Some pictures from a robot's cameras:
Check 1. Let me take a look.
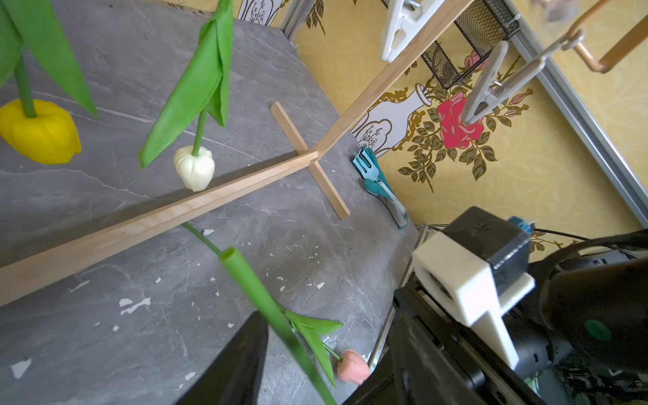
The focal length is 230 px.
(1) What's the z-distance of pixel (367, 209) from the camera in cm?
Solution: approx. 55.5 cm
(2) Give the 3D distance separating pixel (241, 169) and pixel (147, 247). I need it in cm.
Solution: approx. 16.8 cm
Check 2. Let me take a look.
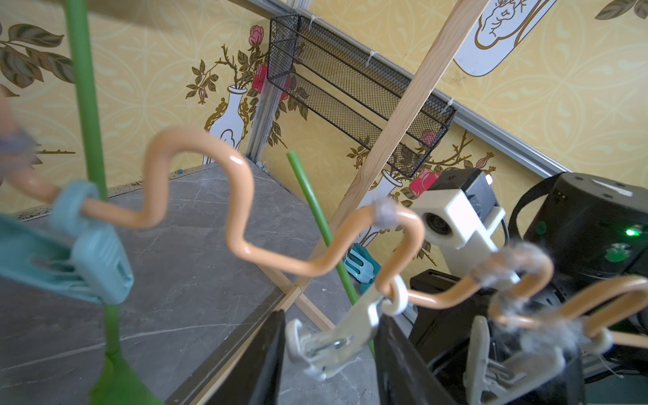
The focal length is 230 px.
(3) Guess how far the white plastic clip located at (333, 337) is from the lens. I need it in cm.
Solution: approx. 8.8 cm
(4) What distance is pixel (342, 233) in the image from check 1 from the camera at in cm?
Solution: approx. 46.2 cm
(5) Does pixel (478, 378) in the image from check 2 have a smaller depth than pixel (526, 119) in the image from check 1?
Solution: yes
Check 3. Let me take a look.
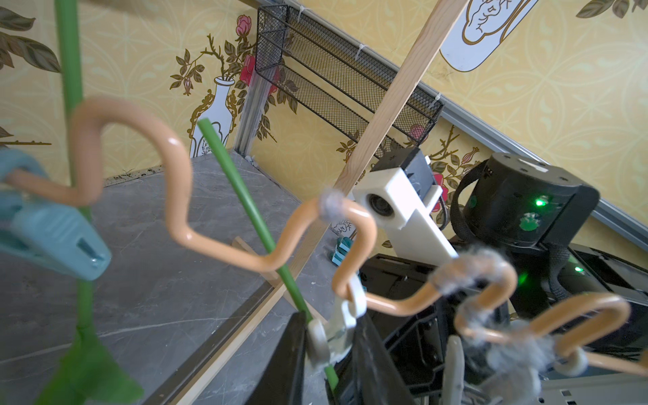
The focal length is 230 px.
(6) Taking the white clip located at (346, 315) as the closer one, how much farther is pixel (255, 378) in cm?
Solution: approx. 24.7 cm
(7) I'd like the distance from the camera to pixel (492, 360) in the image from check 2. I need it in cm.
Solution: approx. 13.1 cm
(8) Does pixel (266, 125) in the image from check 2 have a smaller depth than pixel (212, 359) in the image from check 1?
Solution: no
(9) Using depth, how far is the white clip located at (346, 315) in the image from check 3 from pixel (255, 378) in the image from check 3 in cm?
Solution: approx. 34.2 cm
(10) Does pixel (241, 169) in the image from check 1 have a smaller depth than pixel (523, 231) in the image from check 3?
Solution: no
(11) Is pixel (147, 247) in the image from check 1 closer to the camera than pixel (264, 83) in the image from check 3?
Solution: yes
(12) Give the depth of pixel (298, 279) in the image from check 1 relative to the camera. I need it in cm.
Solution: approx. 35.3 cm
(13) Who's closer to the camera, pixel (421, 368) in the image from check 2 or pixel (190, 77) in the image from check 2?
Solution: pixel (421, 368) in the image from check 2
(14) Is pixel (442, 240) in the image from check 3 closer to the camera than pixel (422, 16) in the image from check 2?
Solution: yes
